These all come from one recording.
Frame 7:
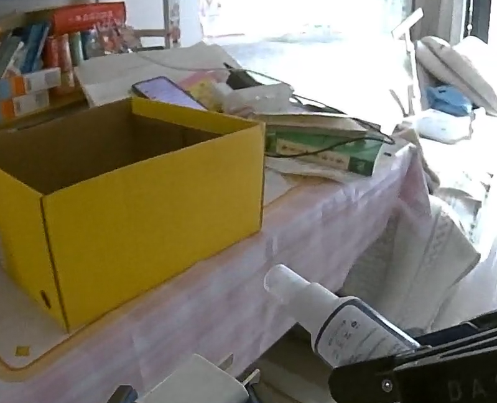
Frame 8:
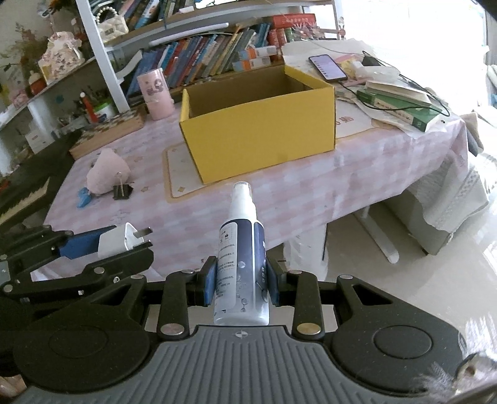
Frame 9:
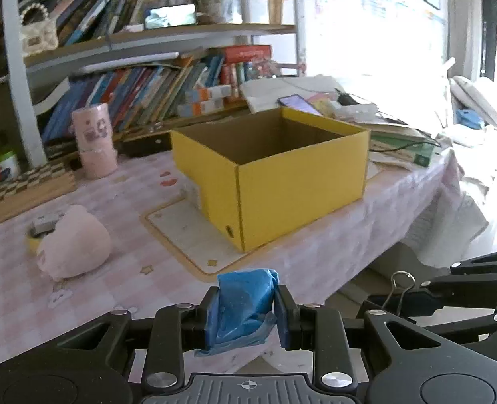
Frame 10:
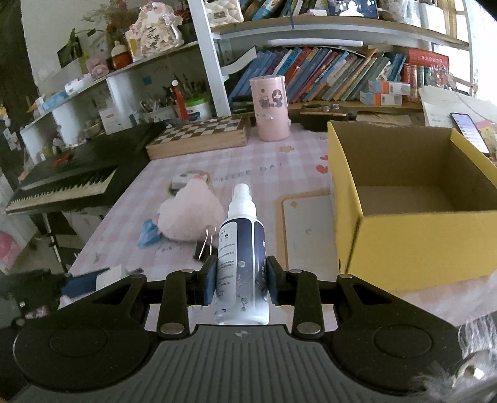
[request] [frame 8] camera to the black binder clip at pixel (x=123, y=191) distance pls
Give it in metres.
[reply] 0.42 meters
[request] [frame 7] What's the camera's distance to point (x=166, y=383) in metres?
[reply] 0.13 meters
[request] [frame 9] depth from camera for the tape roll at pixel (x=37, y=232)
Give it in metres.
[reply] 0.37 meters
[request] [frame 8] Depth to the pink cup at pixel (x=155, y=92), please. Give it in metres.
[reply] 0.64 meters
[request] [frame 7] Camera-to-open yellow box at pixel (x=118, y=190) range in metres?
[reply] 0.34 meters
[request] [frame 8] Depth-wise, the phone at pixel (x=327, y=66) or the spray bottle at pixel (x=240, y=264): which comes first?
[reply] The spray bottle
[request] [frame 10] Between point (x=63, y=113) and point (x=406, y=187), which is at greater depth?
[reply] Point (x=63, y=113)
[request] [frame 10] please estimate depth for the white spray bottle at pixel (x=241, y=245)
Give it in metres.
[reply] 0.13 meters
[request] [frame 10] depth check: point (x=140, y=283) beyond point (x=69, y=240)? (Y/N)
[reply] N
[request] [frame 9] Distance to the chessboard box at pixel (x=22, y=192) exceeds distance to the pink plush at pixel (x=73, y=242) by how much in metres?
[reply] 0.19 meters
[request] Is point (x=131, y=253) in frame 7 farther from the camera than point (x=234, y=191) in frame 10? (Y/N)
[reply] Y
